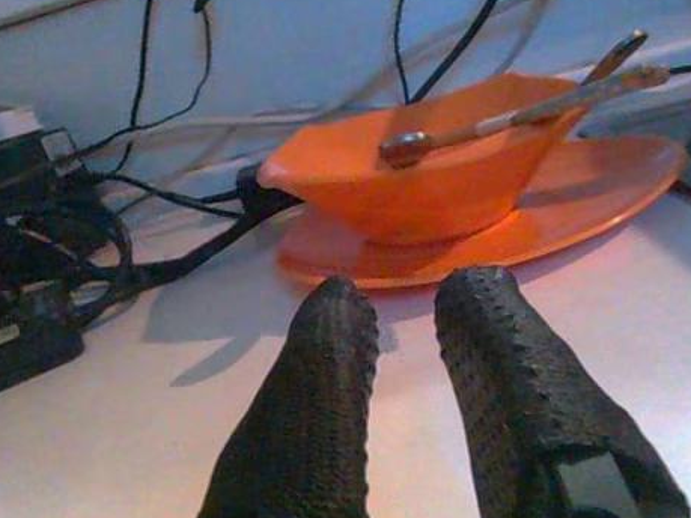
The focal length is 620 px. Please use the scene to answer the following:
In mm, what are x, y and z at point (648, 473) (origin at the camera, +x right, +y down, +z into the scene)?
(30, 22, 60)

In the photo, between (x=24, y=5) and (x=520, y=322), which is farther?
(x=24, y=5)

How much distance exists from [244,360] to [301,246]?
9.8cm

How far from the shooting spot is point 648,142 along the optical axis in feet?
1.136

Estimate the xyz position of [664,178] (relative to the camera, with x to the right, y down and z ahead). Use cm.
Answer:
(15.4, -3.9, 28.7)

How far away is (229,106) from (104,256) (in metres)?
0.164

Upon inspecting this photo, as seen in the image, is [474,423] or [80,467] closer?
[474,423]

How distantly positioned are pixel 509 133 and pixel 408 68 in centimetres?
25.2

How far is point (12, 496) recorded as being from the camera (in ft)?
0.747

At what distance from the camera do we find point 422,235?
1.026 ft

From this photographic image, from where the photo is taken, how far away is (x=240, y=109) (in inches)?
20.76

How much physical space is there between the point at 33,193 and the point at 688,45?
540mm

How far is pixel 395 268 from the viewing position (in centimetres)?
29.9

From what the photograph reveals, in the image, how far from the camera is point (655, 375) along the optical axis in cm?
18.6

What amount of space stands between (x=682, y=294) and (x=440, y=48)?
32.7 cm

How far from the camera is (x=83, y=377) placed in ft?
1.003

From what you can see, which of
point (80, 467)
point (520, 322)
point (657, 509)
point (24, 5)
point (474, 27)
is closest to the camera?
point (657, 509)

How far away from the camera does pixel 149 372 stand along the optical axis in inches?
11.36

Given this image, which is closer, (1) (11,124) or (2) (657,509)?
(2) (657,509)

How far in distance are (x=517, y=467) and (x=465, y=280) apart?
3.8 centimetres

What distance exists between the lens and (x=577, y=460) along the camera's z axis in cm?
6.0

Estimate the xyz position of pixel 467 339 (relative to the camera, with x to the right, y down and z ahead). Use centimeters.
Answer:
(1.7, 1.1, 8.6)

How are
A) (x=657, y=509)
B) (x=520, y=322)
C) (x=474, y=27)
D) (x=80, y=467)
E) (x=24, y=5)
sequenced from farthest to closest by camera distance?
1. (x=24, y=5)
2. (x=474, y=27)
3. (x=80, y=467)
4. (x=520, y=322)
5. (x=657, y=509)
